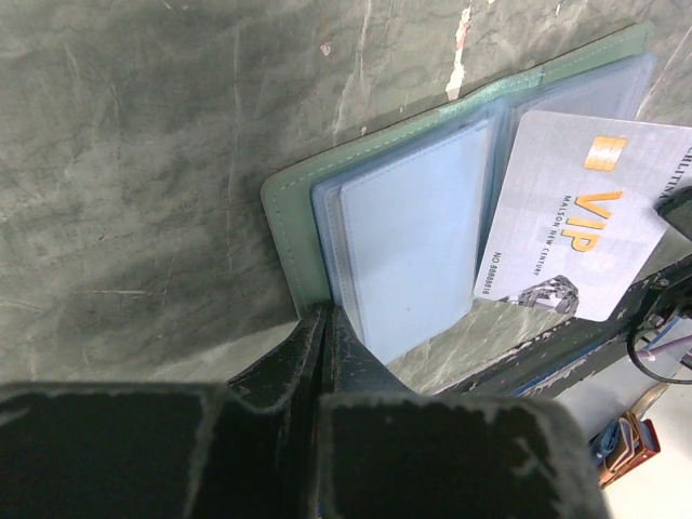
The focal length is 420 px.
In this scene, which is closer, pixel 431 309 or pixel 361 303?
pixel 361 303

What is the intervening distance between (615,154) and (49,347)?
0.564 feet

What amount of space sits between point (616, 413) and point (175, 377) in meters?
0.721

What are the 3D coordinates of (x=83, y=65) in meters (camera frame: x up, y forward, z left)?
(0.038, 0.080, 0.050)

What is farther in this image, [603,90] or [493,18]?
[603,90]

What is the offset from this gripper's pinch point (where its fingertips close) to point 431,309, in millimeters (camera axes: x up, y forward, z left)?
(0, 20, -34)

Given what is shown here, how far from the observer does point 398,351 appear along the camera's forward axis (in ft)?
0.578

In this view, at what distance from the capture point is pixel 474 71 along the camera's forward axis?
129 millimetres

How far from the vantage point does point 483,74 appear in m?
0.132

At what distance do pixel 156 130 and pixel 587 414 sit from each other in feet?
1.941

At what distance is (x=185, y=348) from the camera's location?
0.432 ft

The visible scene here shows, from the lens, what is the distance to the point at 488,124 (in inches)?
5.12

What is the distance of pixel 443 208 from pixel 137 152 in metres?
0.090

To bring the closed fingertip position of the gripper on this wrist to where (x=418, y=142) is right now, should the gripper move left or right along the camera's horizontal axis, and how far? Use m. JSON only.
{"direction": "right", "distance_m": 0.020}

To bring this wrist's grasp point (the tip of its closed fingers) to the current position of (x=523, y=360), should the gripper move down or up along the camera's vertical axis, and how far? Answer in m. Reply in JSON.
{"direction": "down", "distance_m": 0.050}

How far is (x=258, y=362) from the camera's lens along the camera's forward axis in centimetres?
9.3

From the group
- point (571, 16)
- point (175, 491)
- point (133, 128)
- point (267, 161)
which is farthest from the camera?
point (571, 16)

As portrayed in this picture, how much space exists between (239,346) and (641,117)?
0.206m

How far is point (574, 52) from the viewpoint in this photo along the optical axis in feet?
0.468

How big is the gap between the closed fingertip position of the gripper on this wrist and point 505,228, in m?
0.068

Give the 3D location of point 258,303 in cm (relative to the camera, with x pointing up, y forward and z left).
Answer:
(-1.3, 13.7, 2.8)

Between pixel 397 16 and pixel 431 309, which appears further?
pixel 431 309

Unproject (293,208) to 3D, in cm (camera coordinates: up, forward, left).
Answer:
(1.5, 11.6, 1.4)

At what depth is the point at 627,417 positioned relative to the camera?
658mm

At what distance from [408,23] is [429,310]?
0.103 metres

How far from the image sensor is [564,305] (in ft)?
0.572

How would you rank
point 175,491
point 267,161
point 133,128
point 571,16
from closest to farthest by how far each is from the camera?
point 175,491 → point 133,128 → point 267,161 → point 571,16
